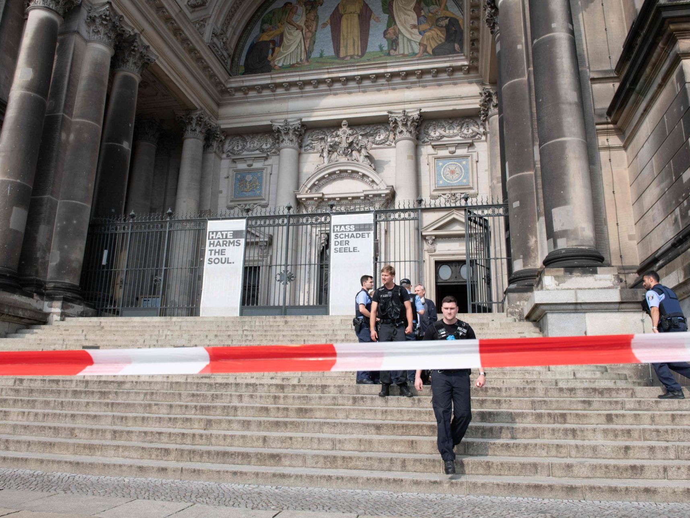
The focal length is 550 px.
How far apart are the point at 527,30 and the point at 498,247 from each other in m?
7.18

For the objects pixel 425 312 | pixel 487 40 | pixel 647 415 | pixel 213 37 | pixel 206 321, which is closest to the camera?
pixel 647 415

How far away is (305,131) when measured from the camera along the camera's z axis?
2223cm

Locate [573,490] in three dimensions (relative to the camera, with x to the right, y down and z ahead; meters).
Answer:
(1.77, 1.79, 4.25)

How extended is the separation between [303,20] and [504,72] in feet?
42.8

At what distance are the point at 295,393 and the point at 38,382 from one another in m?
3.96

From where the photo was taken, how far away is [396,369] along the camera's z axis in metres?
5.14

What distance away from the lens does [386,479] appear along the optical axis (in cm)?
458

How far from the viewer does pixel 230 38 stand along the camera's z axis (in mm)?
23022

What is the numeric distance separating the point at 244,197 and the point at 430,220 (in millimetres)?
7482

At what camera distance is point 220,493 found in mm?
4483

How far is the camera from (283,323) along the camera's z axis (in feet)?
37.2

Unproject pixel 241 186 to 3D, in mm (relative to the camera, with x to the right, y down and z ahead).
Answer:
(-4179, -2939, 22326)

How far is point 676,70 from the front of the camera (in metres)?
8.78

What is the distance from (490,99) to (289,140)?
25.3 feet

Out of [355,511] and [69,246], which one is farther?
[69,246]

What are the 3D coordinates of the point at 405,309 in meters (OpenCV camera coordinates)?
(0.74, 0.62, 6.73)

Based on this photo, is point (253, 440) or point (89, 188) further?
point (89, 188)

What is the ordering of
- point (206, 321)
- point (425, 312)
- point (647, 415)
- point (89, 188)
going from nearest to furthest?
point (647, 415)
point (425, 312)
point (206, 321)
point (89, 188)

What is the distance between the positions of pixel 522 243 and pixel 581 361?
706 cm

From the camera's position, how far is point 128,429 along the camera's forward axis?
6.06m

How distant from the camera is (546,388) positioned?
6611 mm

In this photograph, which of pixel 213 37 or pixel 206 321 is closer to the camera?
pixel 206 321
